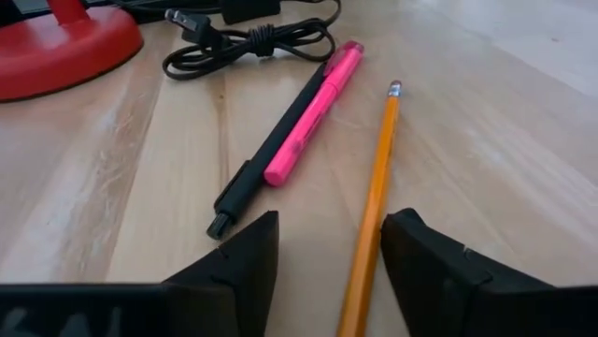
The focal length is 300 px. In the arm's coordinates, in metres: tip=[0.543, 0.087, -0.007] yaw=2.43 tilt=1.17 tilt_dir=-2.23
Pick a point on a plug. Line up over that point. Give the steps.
Plug: at (194, 27)
Going straight down, the gripper lands at: (330, 230)
Error right in the image ≈ -0.077 m
Error up in the image ≈ 0.141 m
Image right, in the arm's axes = (cos(yaw), sin(yaw)) = (cos(2.43), sin(2.43)) = (-0.757, 0.653)
Image up, in the arm's axes = (-sin(yaw), cos(yaw)) = (-0.653, -0.757)
Move = error right * image right + error up * image up = -0.077 * (-0.757, 0.653) + 0.141 * (-0.653, -0.757) = (-0.034, -0.157) m
Goal = tip + move = (0.543, 0.087) + (-0.034, -0.157) = (0.509, -0.070) m
Distance to move = sqrt((-0.034)^2 + (-0.157)^2) = 0.161 m
Lined up already (within 0.02 m)? 0.161 >= 0.02, so no
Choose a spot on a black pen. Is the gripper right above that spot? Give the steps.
Black pen: at (272, 151)
Going straight down, the gripper lands at: (330, 230)
Error right in the image ≈ -0.023 m
Error up in the image ≈ 0.039 m
Image right, in the arm's axes = (cos(yaw), sin(yaw)) = (cos(2.43), sin(2.43)) = (-0.757, 0.653)
Image up, in the arm's axes = (-sin(yaw), cos(yaw)) = (-0.653, -0.757)
Move = error right * image right + error up * image up = -0.023 * (-0.757, 0.653) + 0.039 * (-0.653, -0.757) = (-0.008, -0.045) m
Goal = tip + move = (0.543, 0.087) + (-0.008, -0.045) = (0.535, 0.042) m
Distance to move = sqrt((-0.008)^2 + (-0.045)^2) = 0.046 m
Lined up (within 0.02 m)? 0.046 >= 0.02, so no
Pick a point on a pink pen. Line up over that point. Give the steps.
Pink pen: at (313, 112)
Going straight down, the gripper lands at: (330, 230)
Error right in the image ≈ -0.004 m
Error up in the image ≈ 0.066 m
Image right, in the arm's axes = (cos(yaw), sin(yaw)) = (cos(2.43), sin(2.43)) = (-0.757, 0.653)
Image up, in the arm's axes = (-sin(yaw), cos(yaw)) = (-0.653, -0.757)
Move = error right * image right + error up * image up = -0.004 * (-0.757, 0.653) + 0.066 * (-0.653, -0.757) = (-0.040, -0.053) m
Goal = tip + move = (0.543, 0.087) + (-0.040, -0.053) = (0.503, 0.034) m
Distance to move = sqrt((-0.040)^2 + (-0.053)^2) = 0.066 m
Lined up already (within 0.02 m)? 0.066 >= 0.02, so no
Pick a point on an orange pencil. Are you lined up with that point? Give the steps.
Orange pencil: at (374, 206)
Going straight down, the gripper lands at: (330, 230)
Error right in the image ≈ 0.017 m
Error up in the image ≈ 0.007 m
Image right, in the arm's axes = (cos(yaw), sin(yaw)) = (cos(2.43), sin(2.43)) = (-0.757, 0.653)
Image up, in the arm's axes = (-sin(yaw), cos(yaw)) = (-0.653, -0.757)
Move = error right * image right + error up * image up = 0.017 * (-0.757, 0.653) + 0.007 * (-0.653, -0.757) = (-0.017, 0.006) m
Goal = tip + move = (0.543, 0.087) + (-0.017, 0.006) = (0.526, 0.093) m
Distance to move = sqrt((-0.017)^2 + 0.006^2) = 0.018 m
Lined up (within 0.02 m)? 0.018 < 0.02, so yes
